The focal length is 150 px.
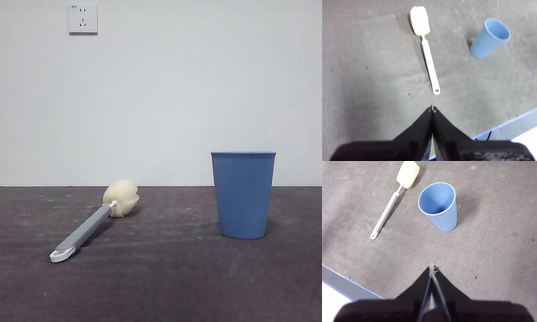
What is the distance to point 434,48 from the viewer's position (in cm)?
46.9

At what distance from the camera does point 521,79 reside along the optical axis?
20.52 inches

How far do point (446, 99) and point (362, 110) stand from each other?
0.657ft

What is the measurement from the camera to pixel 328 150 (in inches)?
10.85

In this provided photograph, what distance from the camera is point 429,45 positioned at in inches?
18.40

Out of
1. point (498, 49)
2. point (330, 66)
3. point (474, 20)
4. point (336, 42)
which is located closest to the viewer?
point (330, 66)

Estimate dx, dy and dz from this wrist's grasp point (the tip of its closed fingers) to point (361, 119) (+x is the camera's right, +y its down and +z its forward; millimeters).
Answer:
(-145, 54, 183)

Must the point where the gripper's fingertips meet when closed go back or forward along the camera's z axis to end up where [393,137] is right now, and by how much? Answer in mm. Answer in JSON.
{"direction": "forward", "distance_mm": 186}

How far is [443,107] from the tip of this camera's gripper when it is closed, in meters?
0.258

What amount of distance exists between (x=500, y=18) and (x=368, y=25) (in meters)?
0.535

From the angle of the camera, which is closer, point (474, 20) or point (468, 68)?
point (468, 68)

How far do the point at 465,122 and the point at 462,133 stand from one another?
314 millimetres

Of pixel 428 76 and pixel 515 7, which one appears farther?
pixel 515 7

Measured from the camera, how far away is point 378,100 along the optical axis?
0.344 meters

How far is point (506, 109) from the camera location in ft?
1.453

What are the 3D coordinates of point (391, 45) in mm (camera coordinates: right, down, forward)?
(-112, -96, 424)

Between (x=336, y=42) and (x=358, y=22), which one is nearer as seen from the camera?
(x=336, y=42)

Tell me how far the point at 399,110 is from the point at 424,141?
0.883ft

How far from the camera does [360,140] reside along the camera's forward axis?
0.299m

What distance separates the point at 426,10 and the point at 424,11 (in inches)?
3.47

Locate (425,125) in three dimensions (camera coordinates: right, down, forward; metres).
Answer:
(-0.004, 0.028, 0.096)

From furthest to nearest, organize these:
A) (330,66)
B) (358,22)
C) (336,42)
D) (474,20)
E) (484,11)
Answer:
(484,11), (474,20), (358,22), (336,42), (330,66)

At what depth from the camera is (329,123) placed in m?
0.296

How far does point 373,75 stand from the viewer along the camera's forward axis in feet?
1.207

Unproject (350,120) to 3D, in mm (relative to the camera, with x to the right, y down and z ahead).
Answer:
(-165, 80, 309)

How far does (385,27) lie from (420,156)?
0.437 m

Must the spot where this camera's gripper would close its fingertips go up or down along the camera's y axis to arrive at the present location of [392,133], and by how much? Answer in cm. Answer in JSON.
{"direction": "down", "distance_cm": 8.4}
